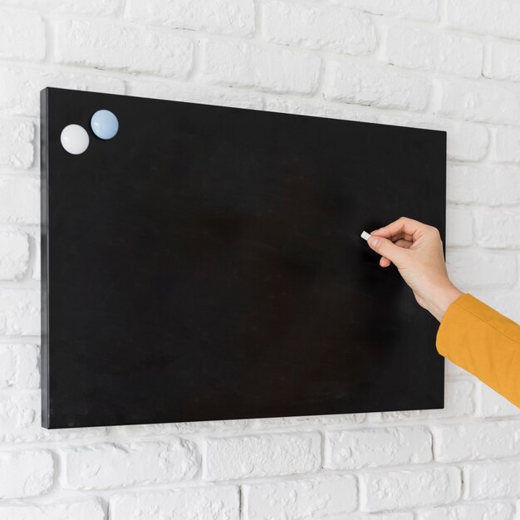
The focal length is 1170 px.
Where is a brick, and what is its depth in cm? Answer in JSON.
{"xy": [123, 47], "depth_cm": 151.0}
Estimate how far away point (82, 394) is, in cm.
143.4
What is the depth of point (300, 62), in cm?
161.8
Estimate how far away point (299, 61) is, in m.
1.618
